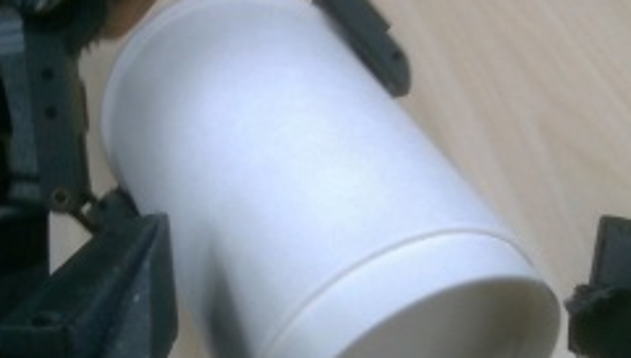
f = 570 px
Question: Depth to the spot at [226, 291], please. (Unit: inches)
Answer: About 4.4 in from the camera.

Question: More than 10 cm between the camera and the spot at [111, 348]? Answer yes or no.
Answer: no

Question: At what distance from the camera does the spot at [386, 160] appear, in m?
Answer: Close to 0.115 m.

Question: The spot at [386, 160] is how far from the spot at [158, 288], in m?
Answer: The distance is about 0.053 m.

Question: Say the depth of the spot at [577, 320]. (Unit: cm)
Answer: I'd estimate 9.6 cm.

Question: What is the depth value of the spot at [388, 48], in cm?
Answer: I'd say 18.0 cm.

